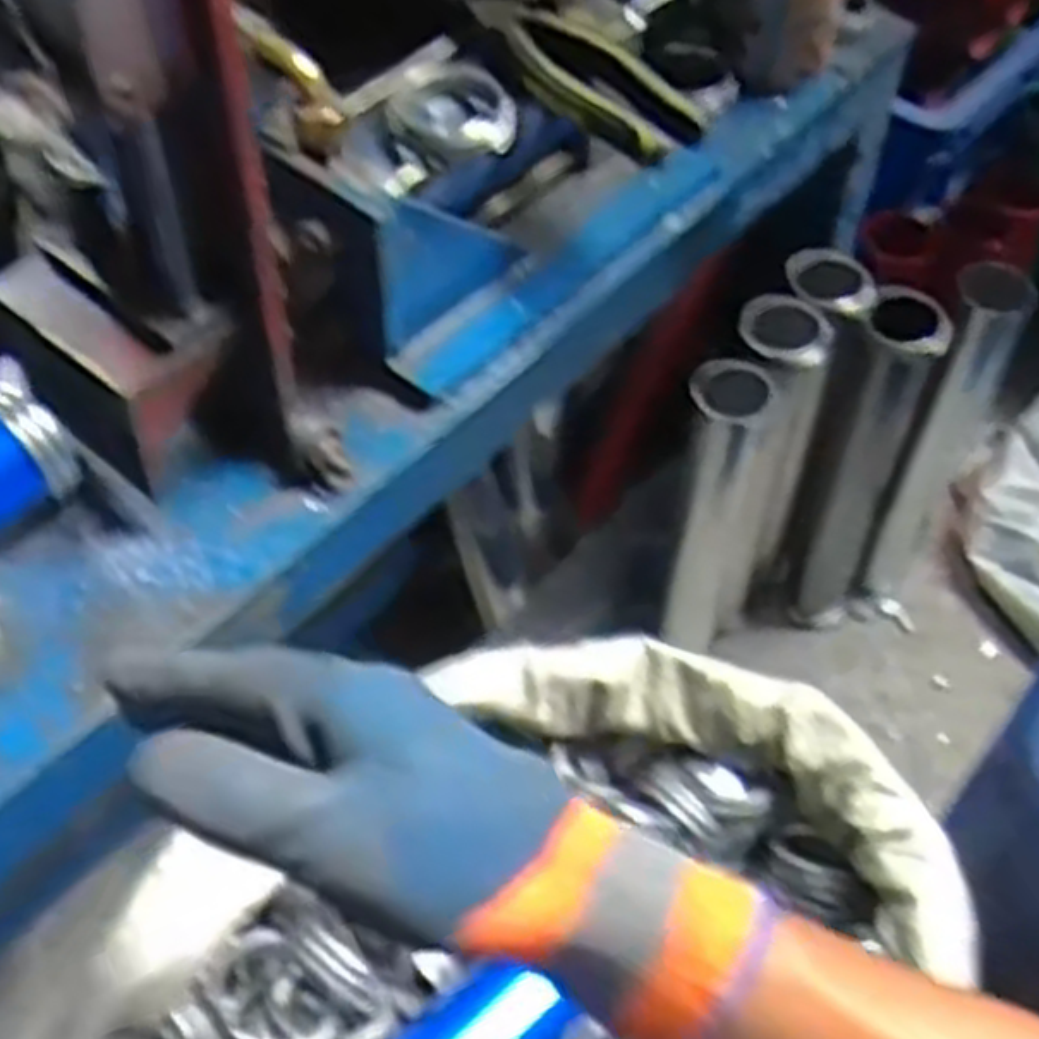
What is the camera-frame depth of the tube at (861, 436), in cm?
98.2
